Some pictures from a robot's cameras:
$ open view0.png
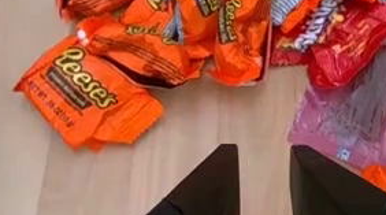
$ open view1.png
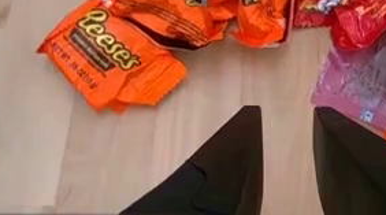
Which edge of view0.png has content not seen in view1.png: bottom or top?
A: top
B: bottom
A
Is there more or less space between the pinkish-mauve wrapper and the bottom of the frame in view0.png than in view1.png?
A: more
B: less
B
